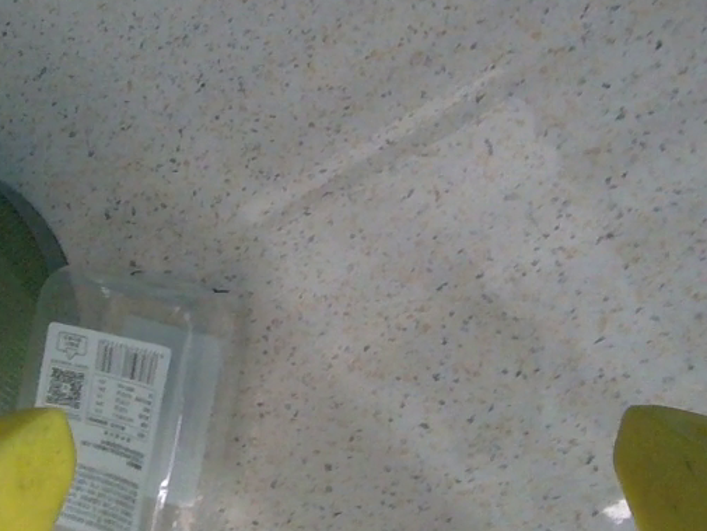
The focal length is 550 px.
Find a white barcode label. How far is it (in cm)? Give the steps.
Position in the image: (105, 378)
Edge pixels: (75, 530), (110, 335)
Size in pixels = sqrt((110 - 75)^2 + (530 - 335)^2) = 198 px
Real size ≈ 8.3 cm
Distance from the camera = focal length * real size / size in pixels = 550 * 8.3 / 198 = 23.1 cm
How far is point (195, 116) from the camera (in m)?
0.29
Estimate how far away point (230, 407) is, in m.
0.27
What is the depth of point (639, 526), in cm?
8.9
